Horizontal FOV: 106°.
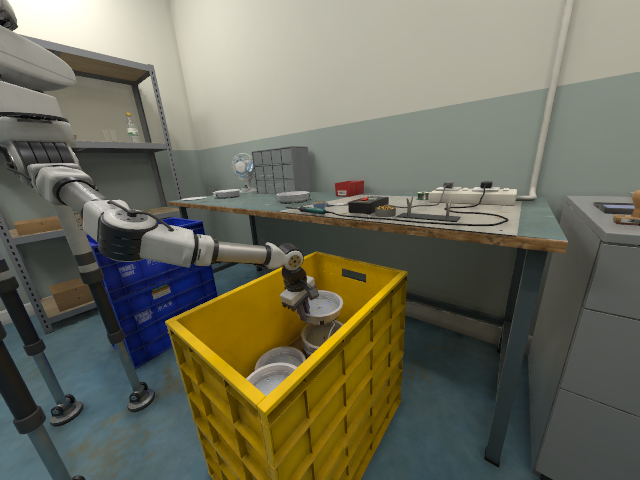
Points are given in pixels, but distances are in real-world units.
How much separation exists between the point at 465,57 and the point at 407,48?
26.9cm

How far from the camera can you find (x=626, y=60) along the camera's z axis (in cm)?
78.1

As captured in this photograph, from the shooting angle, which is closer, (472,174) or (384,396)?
(384,396)

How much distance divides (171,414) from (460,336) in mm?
1408

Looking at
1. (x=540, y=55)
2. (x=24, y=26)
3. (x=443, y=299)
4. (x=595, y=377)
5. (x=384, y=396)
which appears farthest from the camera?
(x=24, y=26)

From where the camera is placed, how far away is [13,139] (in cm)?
54.5

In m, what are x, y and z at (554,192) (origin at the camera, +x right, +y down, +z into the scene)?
(0.933, -0.189, 0.964)

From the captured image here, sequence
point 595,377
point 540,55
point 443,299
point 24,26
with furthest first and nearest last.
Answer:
point 24,26
point 443,299
point 540,55
point 595,377

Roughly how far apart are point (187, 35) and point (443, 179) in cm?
250.3

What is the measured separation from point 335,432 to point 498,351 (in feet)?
3.338

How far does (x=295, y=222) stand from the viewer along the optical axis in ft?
6.289

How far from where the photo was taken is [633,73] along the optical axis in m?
0.779

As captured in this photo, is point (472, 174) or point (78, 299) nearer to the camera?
point (472, 174)

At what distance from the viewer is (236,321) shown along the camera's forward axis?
76.0 centimetres

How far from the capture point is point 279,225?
2.045 m

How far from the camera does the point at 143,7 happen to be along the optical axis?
2030 millimetres

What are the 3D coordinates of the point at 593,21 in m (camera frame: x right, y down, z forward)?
(0.903, -0.721, 0.800)

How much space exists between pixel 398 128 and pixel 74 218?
1.391 meters

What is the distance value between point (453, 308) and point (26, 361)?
2.312 m

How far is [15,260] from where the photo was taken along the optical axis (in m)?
1.401

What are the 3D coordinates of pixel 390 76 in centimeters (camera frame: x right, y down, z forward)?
(35.4, -82.2, 121.8)

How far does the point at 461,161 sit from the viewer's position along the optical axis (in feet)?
3.703

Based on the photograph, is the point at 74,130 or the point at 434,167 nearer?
the point at 434,167
